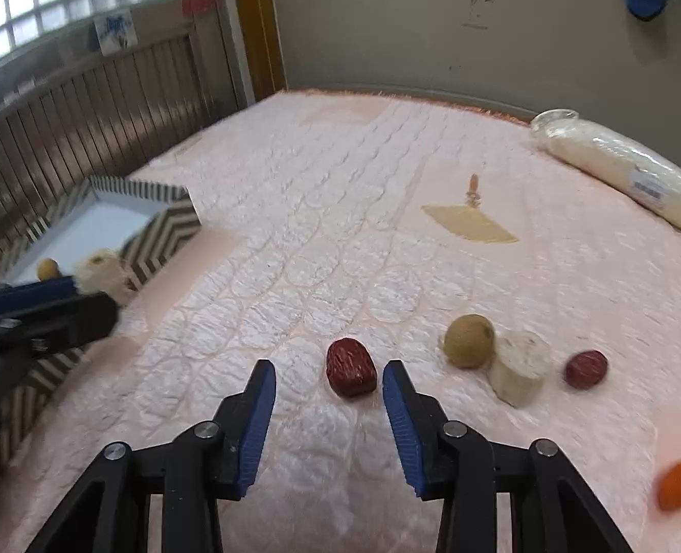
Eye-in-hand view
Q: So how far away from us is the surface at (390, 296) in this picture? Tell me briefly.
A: The distance between the lens and the surface at (390, 296) is 174 millimeters.
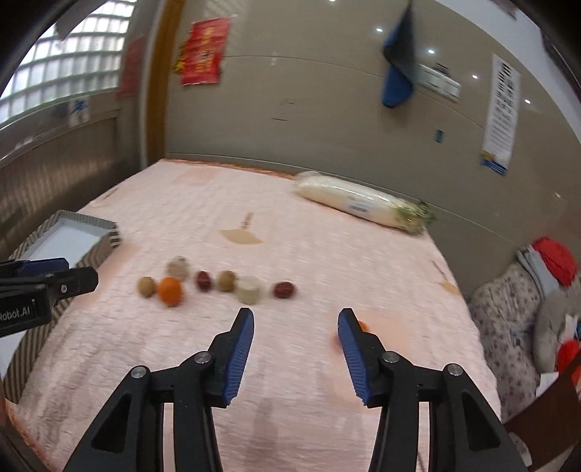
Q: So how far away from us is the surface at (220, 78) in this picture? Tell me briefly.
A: The distance between the lens and the surface at (220, 78) is 567 millimeters.
